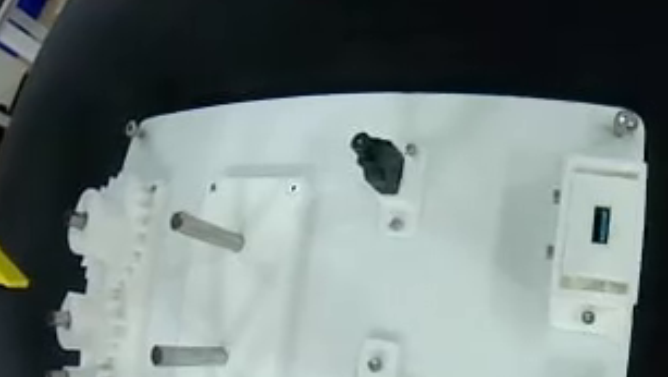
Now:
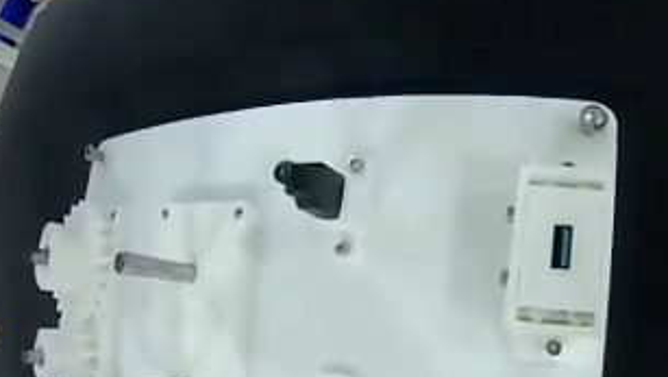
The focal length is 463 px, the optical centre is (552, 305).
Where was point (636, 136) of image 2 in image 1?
[661, 140]
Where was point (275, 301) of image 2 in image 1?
[323, 272]
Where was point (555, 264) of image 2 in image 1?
[596, 239]
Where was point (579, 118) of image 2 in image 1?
[613, 121]
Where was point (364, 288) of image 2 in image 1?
[414, 261]
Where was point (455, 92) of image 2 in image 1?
[501, 94]
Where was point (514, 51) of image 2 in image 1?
[554, 61]
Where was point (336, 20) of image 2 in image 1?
[387, 22]
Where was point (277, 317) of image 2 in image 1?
[325, 286]
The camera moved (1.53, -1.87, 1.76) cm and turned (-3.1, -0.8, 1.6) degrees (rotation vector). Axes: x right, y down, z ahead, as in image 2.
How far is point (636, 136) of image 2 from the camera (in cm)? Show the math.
Match in image 1: (661, 140)
Lens distortion: too large to triangulate
Depth ≈ 16.2 cm
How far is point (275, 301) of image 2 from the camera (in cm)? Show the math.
Match in image 1: (323, 272)
Lens distortion: too large to triangulate
Depth ≈ 15.5 cm
